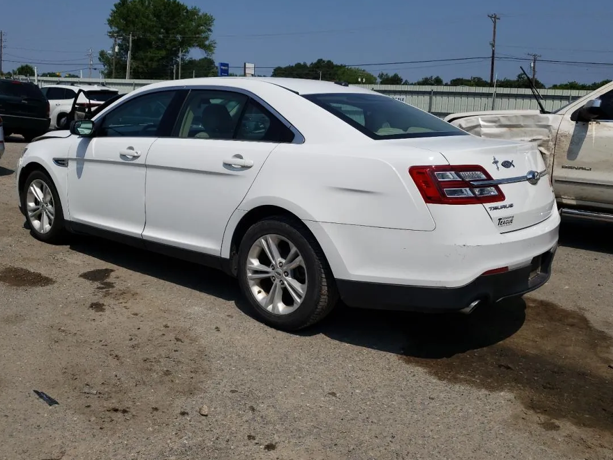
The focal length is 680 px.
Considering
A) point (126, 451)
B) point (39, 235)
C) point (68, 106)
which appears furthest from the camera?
point (68, 106)

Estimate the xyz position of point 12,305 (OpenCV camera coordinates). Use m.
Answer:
(-2.13, 0.54, 4.85)

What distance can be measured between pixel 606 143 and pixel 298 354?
4.63 m

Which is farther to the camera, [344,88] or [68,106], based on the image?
[68,106]

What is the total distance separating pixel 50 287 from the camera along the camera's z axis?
17.3 feet

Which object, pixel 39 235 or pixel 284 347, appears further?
pixel 39 235

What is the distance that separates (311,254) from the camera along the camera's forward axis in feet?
13.8

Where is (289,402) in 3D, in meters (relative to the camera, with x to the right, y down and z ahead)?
(-0.09, 0.91, 3.60)

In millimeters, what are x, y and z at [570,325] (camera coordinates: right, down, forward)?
(1929, 694, 5004)

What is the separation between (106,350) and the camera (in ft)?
13.6

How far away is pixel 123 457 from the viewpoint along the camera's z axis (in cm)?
303

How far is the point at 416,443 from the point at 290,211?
5.44 ft

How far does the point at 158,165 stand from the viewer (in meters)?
5.11

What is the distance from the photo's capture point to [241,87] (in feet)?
16.1

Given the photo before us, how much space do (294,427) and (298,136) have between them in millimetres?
1910

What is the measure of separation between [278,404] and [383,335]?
4.12ft

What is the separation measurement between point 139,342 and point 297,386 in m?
1.14

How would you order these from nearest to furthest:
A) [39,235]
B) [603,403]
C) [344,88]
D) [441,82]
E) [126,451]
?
[126,451] < [603,403] < [344,88] < [39,235] < [441,82]

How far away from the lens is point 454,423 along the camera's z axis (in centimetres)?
346

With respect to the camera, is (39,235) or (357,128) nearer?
(357,128)

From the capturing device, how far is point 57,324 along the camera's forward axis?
4522mm

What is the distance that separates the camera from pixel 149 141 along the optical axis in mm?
5264

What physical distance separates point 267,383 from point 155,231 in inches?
74.6
